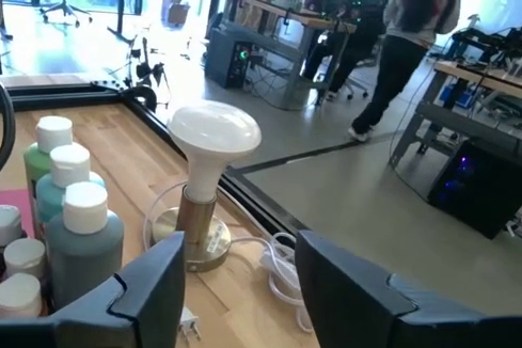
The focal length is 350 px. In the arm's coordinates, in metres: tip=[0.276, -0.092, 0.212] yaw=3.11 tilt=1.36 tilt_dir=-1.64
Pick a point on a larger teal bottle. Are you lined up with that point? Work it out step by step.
Larger teal bottle: pixel (84, 251)
Spot straight below the gripper: below the picture
Gap right in the picture ≈ -0.079 m
Gap up in the picture ≈ 0.078 m
Picture right, in the arm's axes = (cos(yaw), sin(yaw)) = (cos(3.11), sin(3.11)) = (-1.000, 0.032)
Picture up, in the arm's axes = (-sin(yaw), cos(yaw)) = (-0.032, -1.000)
Move = gap right × picture right + gap up × picture up = -0.079 × (-1.000, 0.032) + 0.078 × (-0.032, -1.000) = (0.077, -0.081) m
New position = tip + move = (0.276, -0.092) + (0.077, -0.081) = (0.353, -0.173) m
Distance to move = √(0.077² + (-0.081)²) = 0.112 m
Lined up (within 0.02 m)? 0.112 ≥ 0.02, so no
